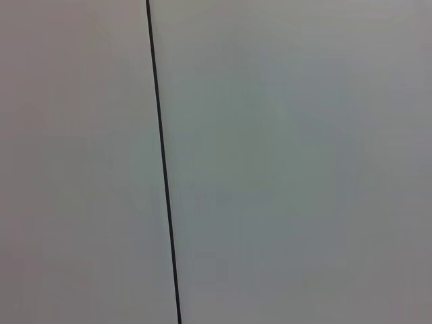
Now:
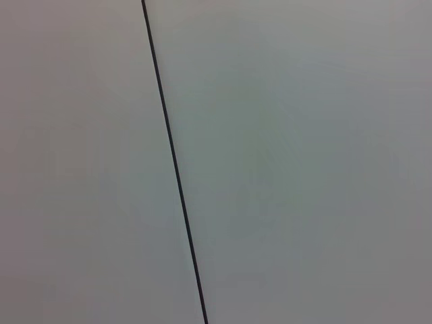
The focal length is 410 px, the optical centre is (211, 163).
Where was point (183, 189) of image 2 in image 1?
[166, 153]
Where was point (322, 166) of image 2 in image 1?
[303, 144]
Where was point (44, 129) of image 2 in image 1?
[34, 80]
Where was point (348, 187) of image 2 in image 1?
[325, 166]
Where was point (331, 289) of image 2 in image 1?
[298, 261]
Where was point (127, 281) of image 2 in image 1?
[104, 236]
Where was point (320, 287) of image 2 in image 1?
[288, 258]
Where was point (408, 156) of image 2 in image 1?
[385, 143]
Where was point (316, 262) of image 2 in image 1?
[287, 235]
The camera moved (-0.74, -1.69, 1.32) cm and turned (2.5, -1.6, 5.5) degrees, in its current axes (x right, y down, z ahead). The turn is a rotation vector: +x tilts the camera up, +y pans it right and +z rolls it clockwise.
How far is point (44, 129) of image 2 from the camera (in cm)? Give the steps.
Same point in image 1: (34, 80)
Lens distortion: small
Corrected for the turn = (34, 80) rotated by (-2.5, 1.6, -5.5) degrees = (42, 116)
Disparity in y = 116 - 129 = -13 px
Pixels from centre = 116 - 163 = -47 px
Depth = (focal length * move down - pixels from centre * move ahead) / disparity = (410 * (-1.69) - (-47) * 1.32) / (-13) = (-692.9 - (-62.04)) / (-13) = -630.86 / (-13) = 48.5 cm
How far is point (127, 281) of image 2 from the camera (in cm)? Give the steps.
Same point in image 1: (104, 236)
Lens distortion: small
Corrected for the turn = (104, 236) rotated by (-2.5, 1.6, -5.5) degrees = (124, 263)
Disparity in y = 263 - 281 = -18 px
Pixels from centre = 263 - 163 = 100 px
Depth = (focal length * move down - pixels from centre * move ahead) / disparity = (410 * (-1.69) - 100 * 1.32) / (-18) = (-692.9 - 132) / (-18) = -824.9 / (-18) = 45.8 cm
